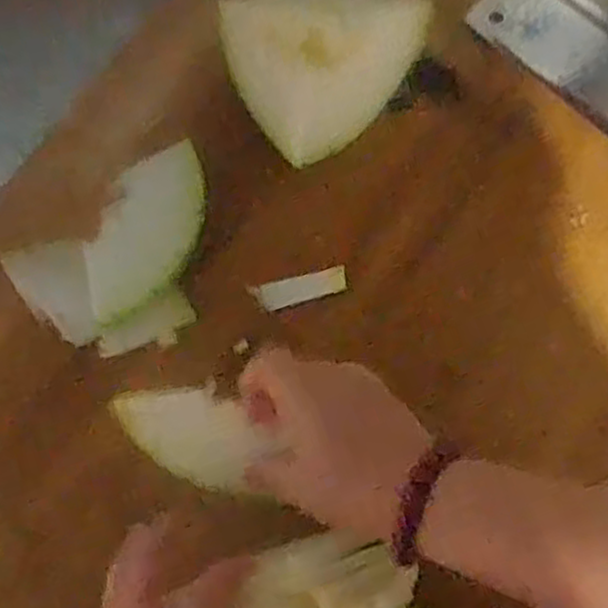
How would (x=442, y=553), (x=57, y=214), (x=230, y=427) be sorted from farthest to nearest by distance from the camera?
(x=57, y=214), (x=230, y=427), (x=442, y=553)

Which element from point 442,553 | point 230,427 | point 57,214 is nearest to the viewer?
point 442,553

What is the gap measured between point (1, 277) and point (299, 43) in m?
0.244

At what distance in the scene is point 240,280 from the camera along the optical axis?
1.659ft

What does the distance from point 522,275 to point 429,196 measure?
0.079 meters

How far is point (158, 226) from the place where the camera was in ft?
1.674

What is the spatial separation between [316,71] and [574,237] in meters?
0.198

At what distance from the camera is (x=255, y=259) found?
507mm

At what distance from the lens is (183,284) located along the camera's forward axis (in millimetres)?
502

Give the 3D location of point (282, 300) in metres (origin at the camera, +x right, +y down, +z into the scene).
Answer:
(-0.014, -0.002, 0.505)

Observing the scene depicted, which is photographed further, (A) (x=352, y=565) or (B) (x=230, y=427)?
(B) (x=230, y=427)

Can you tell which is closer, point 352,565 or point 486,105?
point 352,565

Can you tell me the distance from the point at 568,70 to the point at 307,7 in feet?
0.645

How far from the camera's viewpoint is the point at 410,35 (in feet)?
1.676

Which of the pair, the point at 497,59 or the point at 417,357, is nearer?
the point at 417,357

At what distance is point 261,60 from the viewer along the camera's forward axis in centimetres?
50.4

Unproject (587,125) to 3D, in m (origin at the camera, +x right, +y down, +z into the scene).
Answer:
(0.193, -0.122, 0.541)

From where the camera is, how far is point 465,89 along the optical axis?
55.2 cm

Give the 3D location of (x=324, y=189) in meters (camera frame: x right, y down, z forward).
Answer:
(0.013, -0.075, 0.514)

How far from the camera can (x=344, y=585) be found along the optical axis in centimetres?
39.6

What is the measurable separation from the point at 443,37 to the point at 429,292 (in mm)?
192

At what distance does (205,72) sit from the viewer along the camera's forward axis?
0.541 m

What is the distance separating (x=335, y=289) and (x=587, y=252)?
16.5 cm
